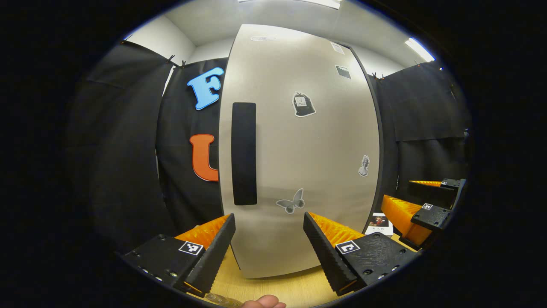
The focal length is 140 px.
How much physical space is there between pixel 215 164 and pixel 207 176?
0.085 metres

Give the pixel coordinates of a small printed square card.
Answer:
(379,224)

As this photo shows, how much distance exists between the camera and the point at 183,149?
0.656 m

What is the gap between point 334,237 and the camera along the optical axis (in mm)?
84

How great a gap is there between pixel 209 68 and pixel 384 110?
1.363 meters

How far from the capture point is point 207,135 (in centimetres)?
67.5

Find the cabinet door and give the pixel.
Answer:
[299, 141]

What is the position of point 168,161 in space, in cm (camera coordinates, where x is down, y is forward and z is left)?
(4.4, 63.7, 61.3)

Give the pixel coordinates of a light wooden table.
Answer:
(295, 291)

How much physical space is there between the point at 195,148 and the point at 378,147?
0.785 m

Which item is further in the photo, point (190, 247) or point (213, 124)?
point (213, 124)

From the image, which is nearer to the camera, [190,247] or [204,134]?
[190,247]

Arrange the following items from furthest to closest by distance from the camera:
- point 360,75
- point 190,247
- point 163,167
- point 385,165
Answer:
1. point 385,165
2. point 163,167
3. point 360,75
4. point 190,247

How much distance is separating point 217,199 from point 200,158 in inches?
10.66

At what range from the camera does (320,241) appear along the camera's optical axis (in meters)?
0.088

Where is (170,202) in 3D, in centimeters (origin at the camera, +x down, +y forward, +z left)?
(34.0, 64.3, 64.3)

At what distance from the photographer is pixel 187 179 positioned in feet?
2.158

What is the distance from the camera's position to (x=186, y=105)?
659mm

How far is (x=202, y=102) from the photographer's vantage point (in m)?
0.681

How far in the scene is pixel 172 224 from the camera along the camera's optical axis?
61.2cm
